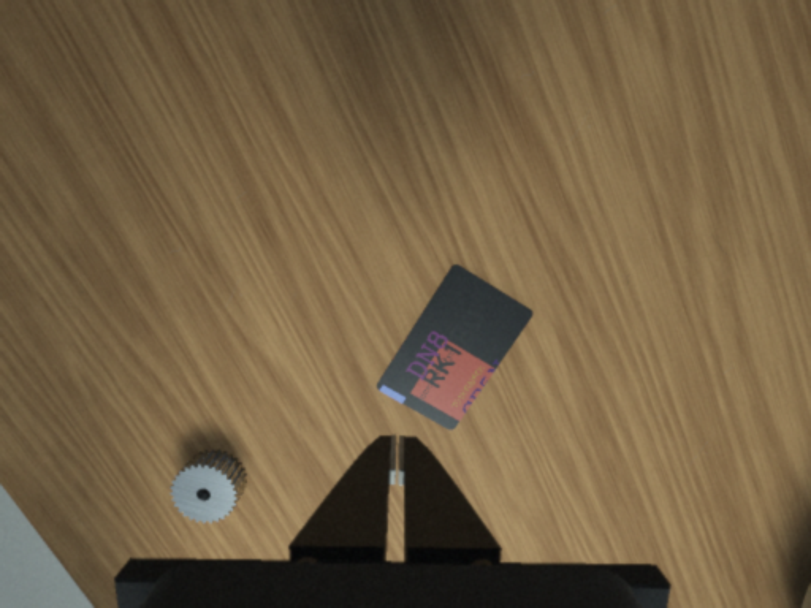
To get my fingers lined up with the gear, which way and how far do I move sideways? Reply in plain English.
About 0.108 meters to the left, I think.
If I wanted my jaws lined up with the card, how far would I slide sideways? Reply in plain English.
0.031 meters to the right, approximately.
L/R offset to the spot at pixel (x=723, y=317) from the tips? Reply in plain English.
It comes to 0.183 meters to the right.
How should the TCP move, along its own three axes, to reach the spot at pixel (x=95, y=518)? Reply in plain English.
Shift 0.191 meters to the left, 0.105 meters down and 0.095 meters forward.
With 0.043 meters more along my pointing direction, would I still be short of the card? (yes/no)
yes
